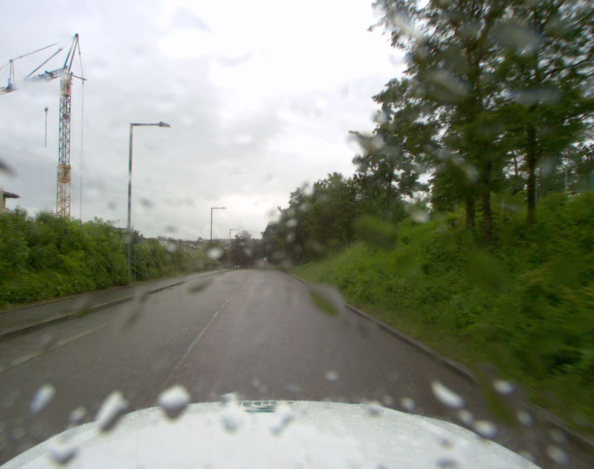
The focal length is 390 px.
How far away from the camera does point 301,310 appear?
35.4 feet

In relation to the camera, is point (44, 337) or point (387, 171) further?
point (387, 171)

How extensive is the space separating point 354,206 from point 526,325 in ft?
91.2

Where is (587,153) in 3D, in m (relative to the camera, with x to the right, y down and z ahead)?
(19.87, -5.44, 29.69)

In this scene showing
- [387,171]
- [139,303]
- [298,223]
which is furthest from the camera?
[298,223]

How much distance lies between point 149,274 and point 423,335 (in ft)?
63.5

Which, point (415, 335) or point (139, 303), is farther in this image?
point (139, 303)

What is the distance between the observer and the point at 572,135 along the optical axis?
7819 millimetres

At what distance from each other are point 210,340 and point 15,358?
3.07 meters

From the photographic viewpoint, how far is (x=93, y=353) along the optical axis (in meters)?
5.79

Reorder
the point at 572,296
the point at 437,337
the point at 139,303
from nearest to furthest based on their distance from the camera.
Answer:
the point at 572,296
the point at 437,337
the point at 139,303

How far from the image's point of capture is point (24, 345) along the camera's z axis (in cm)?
634

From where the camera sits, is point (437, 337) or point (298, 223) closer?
point (437, 337)

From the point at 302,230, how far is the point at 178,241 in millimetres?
18759

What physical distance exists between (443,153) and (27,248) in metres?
12.5

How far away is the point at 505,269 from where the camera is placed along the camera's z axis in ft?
24.7

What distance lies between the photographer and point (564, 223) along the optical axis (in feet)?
28.0

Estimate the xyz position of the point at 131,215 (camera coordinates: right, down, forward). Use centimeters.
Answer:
(-844, -93, 1890)

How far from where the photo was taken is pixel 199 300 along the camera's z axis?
13.3 meters

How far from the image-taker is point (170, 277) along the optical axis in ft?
87.7

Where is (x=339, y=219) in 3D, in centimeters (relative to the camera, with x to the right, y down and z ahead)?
(360, -128, 3615)

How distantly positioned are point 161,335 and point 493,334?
18.1ft

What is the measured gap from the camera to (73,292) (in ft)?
43.4
